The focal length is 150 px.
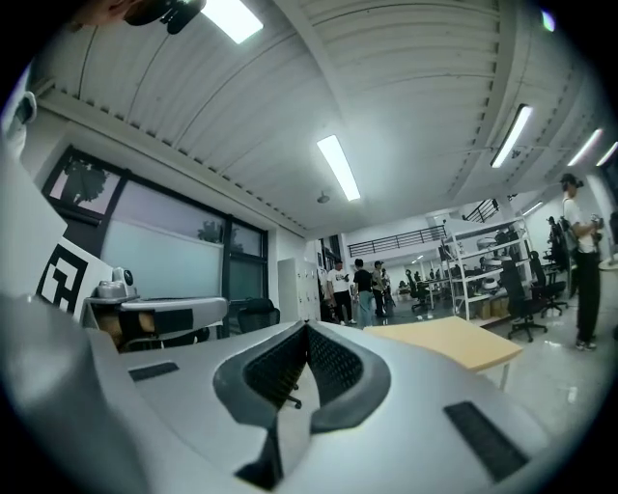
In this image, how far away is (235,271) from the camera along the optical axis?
2.237 meters

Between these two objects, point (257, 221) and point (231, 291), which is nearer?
point (231, 291)

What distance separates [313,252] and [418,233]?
4872 mm

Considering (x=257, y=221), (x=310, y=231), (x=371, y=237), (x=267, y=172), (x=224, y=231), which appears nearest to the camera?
(x=267, y=172)

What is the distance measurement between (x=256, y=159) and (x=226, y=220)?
1145 mm

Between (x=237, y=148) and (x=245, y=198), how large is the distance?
34.23 inches

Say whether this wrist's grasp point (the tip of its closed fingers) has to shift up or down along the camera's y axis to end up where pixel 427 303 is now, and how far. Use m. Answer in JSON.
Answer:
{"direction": "down", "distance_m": 1.565}

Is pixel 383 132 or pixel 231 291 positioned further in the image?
pixel 231 291

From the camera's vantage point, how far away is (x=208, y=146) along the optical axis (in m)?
1.283

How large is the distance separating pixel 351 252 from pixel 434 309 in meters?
4.032

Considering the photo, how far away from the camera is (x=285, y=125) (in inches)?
49.21

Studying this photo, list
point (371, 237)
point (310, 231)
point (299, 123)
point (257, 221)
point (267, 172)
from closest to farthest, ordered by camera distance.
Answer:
point (299, 123) < point (267, 172) < point (257, 221) < point (310, 231) < point (371, 237)

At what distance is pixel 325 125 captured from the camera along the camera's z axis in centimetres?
128.2

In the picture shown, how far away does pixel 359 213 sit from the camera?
322.3 cm

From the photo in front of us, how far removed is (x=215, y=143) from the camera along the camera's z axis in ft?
4.192

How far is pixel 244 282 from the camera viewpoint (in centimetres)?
236.2

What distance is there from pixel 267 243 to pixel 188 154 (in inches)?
80.32

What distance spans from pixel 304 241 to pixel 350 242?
3503 mm

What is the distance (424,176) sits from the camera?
1972 mm

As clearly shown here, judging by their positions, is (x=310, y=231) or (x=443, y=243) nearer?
(x=443, y=243)

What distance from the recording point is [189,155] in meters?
1.321

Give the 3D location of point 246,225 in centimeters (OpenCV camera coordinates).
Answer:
(-118.4, -43.3, 260.7)

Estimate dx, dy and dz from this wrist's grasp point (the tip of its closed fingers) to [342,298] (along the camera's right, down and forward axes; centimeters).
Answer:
(80.9, 118.1, 329.8)

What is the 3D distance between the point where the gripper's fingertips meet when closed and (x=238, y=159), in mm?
2090

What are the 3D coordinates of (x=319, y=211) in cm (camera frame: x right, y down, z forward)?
(20.6, -77.6, 303.7)

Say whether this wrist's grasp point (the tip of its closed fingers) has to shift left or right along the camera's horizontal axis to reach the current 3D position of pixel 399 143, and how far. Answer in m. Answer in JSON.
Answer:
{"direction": "right", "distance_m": 1.153}

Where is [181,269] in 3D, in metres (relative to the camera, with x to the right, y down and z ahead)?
(-1.657, 0.278, 1.513)
